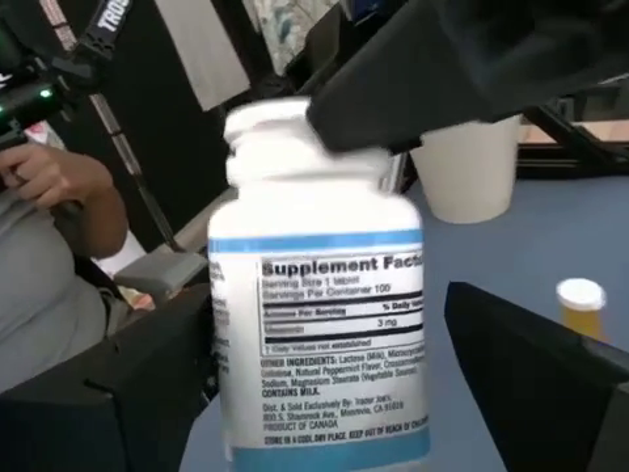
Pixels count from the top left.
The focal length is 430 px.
- Which sits closer to the frame's right border: the bottle at column 317, row 237 or the white cap at column 582, row 295?
- The white cap
- Seen from the wrist camera, should the robot steer its gripper right or left to approach the white cap at column 582, row 295?
- Right
- Towing the white cap at column 582, row 295 and the bottle at column 317, row 237 away from the lens together, is the bottle at column 317, row 237 the trailing one?
- Yes
- Of the bottle at column 317, row 237 and the white cap at column 582, row 295, is the bottle at column 317, row 237 the one that isn't nearer the camera?
- No
